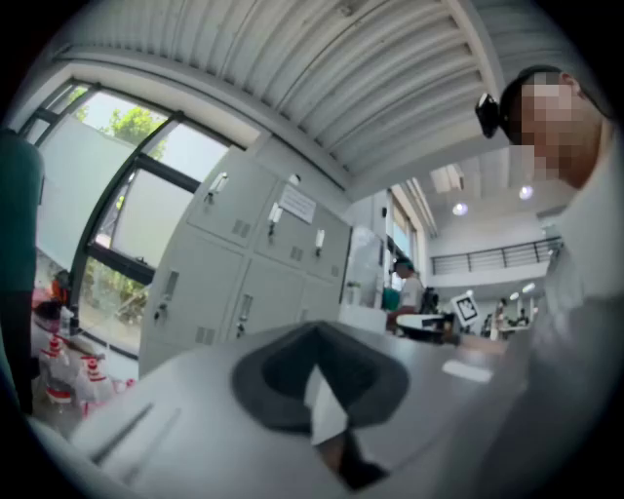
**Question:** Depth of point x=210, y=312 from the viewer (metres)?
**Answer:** 0.454 m.

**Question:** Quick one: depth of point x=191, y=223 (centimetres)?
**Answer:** 45.6 cm.

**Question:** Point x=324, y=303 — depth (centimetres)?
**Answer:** 80.4 cm.

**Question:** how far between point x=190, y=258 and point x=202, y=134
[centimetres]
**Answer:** 156.7 cm.

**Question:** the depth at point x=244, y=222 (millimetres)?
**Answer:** 591 mm.

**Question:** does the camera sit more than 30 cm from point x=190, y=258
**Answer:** Yes.

